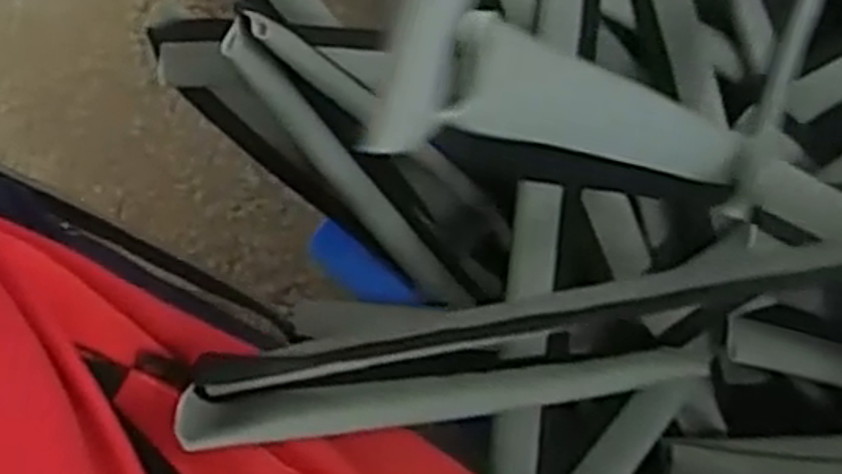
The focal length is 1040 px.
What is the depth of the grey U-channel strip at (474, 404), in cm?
43.3
